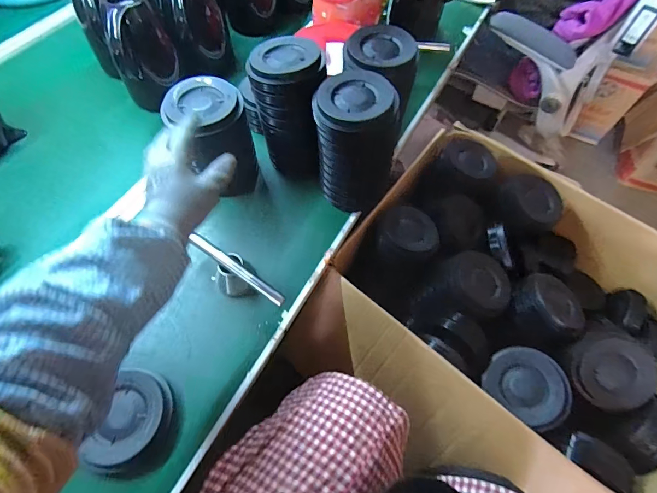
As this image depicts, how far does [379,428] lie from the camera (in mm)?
419

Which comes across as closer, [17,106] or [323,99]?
[323,99]

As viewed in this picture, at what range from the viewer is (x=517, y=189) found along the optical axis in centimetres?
73.2

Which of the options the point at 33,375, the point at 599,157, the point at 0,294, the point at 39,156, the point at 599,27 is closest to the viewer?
the point at 33,375

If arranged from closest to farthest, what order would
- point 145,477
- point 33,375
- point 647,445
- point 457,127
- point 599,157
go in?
point 33,375 < point 145,477 < point 647,445 < point 457,127 < point 599,157

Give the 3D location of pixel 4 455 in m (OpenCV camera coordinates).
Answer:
(-0.198, 0.128, 0.222)

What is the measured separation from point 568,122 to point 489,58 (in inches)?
14.56

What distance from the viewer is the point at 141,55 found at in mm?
676

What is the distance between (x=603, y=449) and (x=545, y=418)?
0.324 feet

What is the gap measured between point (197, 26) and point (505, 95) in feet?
3.29

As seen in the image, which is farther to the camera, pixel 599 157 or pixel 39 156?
pixel 599 157

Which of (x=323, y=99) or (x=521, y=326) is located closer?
(x=323, y=99)

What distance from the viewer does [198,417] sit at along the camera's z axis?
487mm

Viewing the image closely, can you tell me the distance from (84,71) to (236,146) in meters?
0.48

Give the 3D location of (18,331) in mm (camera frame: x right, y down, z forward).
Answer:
(-230, 63, 270)

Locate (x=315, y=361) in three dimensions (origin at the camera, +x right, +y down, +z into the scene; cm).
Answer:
(-2.4, 21.6, 68.6)

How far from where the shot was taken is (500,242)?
0.69m

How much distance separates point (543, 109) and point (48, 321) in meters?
1.31

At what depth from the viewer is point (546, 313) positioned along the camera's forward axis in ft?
2.05

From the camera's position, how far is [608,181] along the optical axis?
5.663 ft

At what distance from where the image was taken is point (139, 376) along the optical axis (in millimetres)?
485

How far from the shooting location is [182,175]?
0.39 metres

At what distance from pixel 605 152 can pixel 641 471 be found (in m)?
1.68
